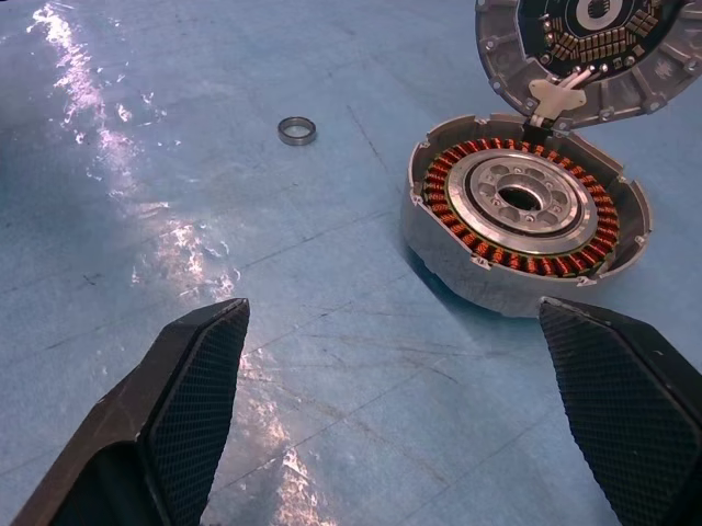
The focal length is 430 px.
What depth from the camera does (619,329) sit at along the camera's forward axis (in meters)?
0.077

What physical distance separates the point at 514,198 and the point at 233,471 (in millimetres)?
151

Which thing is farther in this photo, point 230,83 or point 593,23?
point 230,83

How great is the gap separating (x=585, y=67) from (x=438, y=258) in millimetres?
98

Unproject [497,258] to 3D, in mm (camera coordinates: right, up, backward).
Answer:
(56, 3, -159)

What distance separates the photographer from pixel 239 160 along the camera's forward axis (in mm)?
229

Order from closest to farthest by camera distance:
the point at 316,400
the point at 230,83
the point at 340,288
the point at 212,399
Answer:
the point at 212,399 < the point at 316,400 < the point at 340,288 < the point at 230,83

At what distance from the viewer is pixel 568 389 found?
3.61 inches

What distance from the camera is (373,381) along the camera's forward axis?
0.155 m

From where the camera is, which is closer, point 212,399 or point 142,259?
point 212,399

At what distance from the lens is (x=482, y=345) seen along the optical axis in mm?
166

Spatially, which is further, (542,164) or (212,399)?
(542,164)

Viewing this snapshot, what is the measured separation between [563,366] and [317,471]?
0.083 metres

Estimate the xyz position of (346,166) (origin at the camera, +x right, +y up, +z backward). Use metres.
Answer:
(0.001, 0.054, -0.235)

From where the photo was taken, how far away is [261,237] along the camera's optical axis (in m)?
0.198

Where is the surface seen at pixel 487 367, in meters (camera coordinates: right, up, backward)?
(0.053, -0.038, -0.161)

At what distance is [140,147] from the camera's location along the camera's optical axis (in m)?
0.227

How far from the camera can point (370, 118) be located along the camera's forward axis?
26.3cm

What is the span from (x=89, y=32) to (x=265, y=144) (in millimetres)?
172

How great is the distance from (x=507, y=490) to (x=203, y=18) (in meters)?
0.352

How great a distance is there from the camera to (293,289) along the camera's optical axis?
0.590ft

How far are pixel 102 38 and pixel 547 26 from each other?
0.280m

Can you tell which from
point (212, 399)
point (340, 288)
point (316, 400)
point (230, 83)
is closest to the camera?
point (212, 399)
